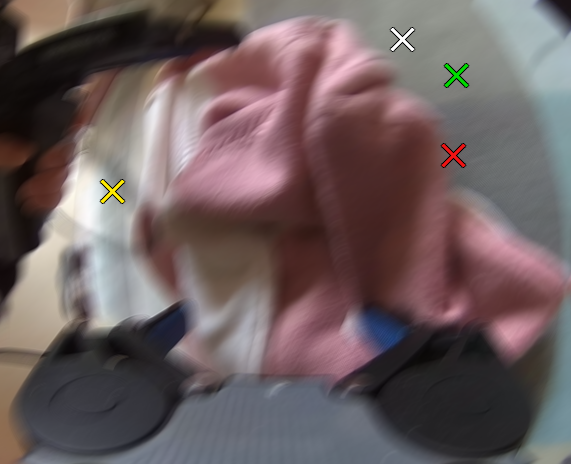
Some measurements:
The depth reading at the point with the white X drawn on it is 152 mm.
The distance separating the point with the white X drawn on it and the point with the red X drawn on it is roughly 113 mm.
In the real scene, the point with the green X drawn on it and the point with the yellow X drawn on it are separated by 771 mm, point to point.
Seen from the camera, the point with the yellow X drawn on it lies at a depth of 629 mm.
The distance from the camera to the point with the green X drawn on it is 130 mm.
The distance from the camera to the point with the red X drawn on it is 139 mm.
